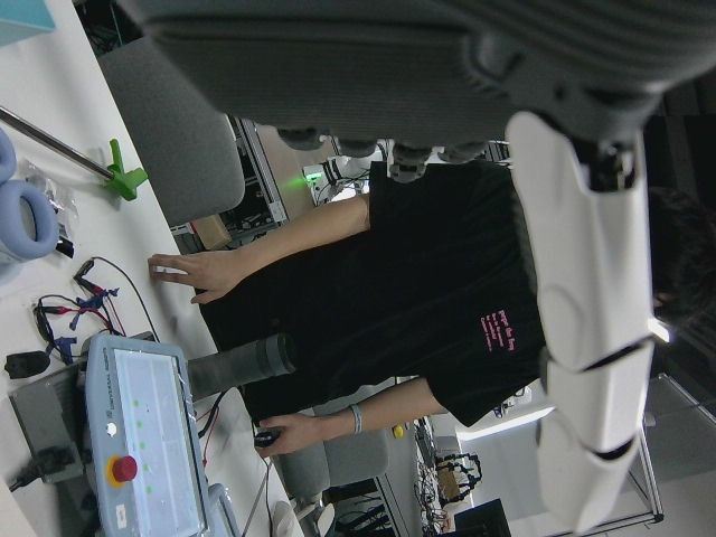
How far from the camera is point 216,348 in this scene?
1.087 m

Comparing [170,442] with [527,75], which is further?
[170,442]

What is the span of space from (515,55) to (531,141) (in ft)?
0.079

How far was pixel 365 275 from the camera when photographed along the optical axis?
102.5 cm

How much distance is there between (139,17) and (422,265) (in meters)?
0.950

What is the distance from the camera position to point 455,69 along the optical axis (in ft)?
0.253

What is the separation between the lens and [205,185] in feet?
3.623

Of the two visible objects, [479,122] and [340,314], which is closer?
[479,122]

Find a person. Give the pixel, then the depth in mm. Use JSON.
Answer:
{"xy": [369, 292], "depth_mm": 1024}

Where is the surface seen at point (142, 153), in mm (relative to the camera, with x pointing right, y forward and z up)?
(-458, 1090, 237)

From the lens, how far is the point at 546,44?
6.5cm

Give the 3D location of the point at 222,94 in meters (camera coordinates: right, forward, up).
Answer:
(-0.024, 0.090, 0.030)

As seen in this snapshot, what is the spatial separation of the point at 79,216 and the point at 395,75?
2.803 ft

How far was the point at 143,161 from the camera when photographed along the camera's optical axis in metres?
1.093

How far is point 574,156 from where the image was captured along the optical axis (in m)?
0.092

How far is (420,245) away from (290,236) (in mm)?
255

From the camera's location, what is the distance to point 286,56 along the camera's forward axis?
0.079 m

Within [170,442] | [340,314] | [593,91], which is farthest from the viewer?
[340,314]
